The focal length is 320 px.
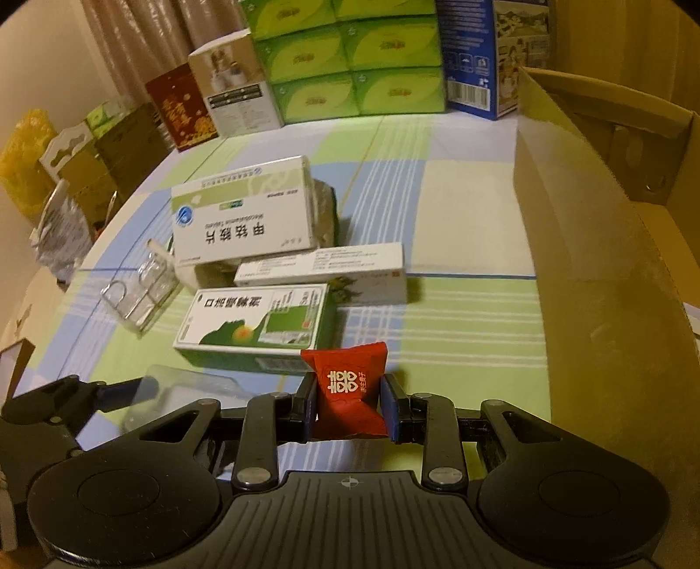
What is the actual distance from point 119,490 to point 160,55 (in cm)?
184.1

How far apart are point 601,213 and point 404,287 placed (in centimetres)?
14.3

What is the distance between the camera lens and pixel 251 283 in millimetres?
239

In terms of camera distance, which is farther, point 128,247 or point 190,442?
point 128,247

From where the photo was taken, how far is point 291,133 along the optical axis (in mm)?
466

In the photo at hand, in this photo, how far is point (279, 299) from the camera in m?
0.225

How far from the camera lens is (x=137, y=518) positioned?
0.126ft

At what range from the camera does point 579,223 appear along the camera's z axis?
130mm

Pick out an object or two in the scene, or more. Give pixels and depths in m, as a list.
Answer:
- tall cardboard box (613, 272): 0.097 m
- small red candy packet (348, 390): 0.131 m

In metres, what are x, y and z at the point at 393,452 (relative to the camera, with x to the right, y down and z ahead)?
(0.026, 0.086, 0.177)

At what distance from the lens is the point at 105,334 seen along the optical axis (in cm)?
29.0

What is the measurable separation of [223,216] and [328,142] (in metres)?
0.245

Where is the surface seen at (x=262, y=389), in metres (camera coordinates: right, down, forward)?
(-0.060, 0.060, 0.219)

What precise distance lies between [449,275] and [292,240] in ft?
0.401

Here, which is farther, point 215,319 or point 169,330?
point 169,330

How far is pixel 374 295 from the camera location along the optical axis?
235 mm

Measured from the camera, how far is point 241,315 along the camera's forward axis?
223mm

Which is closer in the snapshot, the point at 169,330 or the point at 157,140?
the point at 169,330
